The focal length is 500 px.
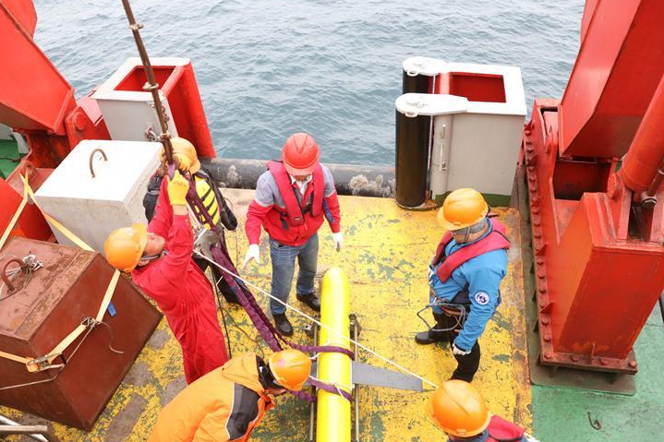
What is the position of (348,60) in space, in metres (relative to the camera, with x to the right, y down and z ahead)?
(0.44, -4.29, 13.63)

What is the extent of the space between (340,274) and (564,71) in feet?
35.5

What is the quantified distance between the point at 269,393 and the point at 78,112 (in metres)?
4.44

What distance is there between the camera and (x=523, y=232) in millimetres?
5347

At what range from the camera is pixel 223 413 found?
2.62 meters

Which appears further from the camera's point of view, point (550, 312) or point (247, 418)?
point (550, 312)

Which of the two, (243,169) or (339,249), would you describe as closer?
(339,249)

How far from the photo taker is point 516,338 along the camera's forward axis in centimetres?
439

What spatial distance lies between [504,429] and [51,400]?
10.9 feet

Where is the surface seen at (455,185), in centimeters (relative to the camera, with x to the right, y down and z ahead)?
(135, -39, 552)

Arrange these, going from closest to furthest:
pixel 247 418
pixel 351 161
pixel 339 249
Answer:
pixel 247 418, pixel 339 249, pixel 351 161

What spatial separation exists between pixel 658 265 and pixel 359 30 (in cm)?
1337

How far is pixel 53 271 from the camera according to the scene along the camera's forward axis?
153 inches

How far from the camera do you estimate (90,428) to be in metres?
3.96

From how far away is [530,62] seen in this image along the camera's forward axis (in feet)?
42.5

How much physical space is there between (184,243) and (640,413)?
12.0 ft

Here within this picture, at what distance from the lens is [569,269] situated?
385cm

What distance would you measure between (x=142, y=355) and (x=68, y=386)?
2.51 feet

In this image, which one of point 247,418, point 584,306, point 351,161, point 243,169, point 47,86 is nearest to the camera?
point 247,418

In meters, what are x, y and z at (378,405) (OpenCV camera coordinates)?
(0.37, 1.47, 3.97)

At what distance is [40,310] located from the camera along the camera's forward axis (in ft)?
11.9

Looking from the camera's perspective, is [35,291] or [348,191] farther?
[348,191]

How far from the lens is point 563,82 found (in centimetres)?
1212
